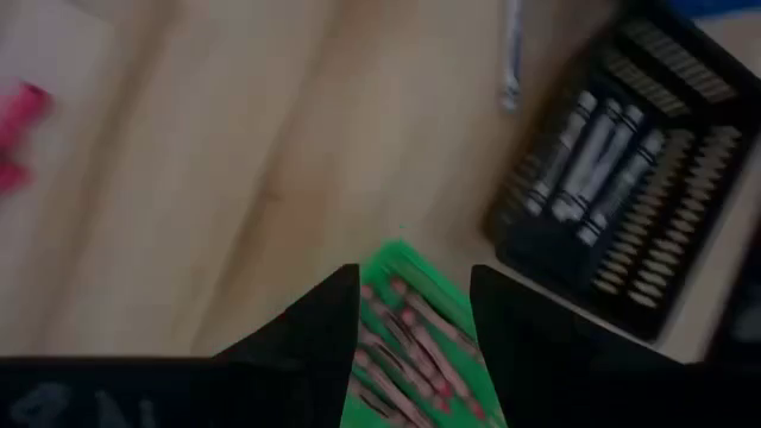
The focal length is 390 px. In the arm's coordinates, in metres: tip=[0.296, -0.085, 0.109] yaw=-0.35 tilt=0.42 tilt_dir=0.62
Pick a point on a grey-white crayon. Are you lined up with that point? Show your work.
Grey-white crayon: at (643, 159)
Where the gripper would land: (351, 250)
Offset right in the picture ~ 0.191 m
Offset up in the picture ~ 0.055 m
Picture right, in the arm's axes = (cos(yaw), sin(yaw)) = (cos(-0.35), sin(-0.35)) = (0.939, -0.343)
Picture up, in the arm's axes = (-sin(yaw), cos(yaw)) = (0.343, 0.939)
Move = offset right * picture right + offset up * picture up = 0.191 * (0.939, -0.343) + 0.055 * (0.343, 0.939) = (0.198, -0.014) m
New position = tip + move = (0.296, -0.085) + (0.198, -0.014) = (0.494, -0.099) m
Length of the move = sqrt(0.198**2 + (-0.014)**2) = 0.198 m
Lined up (within 0.02 m)? 0.198 >= 0.02, so no
